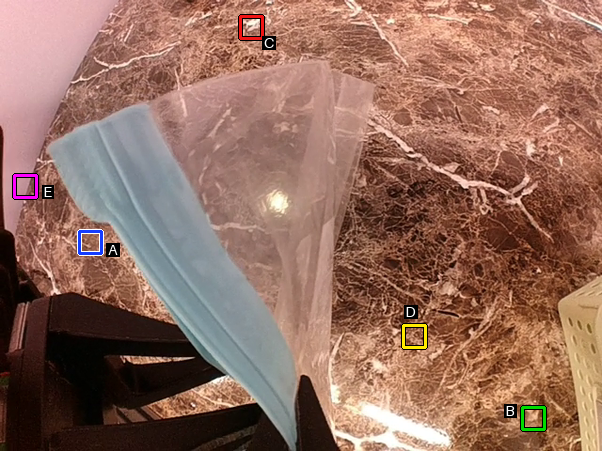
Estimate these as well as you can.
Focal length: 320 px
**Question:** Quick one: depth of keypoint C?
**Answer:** 33.1 cm

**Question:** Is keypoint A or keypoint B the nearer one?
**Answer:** Keypoint B

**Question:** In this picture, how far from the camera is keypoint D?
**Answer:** 22.5 cm

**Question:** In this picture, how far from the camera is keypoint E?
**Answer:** 47.7 cm

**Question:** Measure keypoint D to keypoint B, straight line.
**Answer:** 13.2 cm

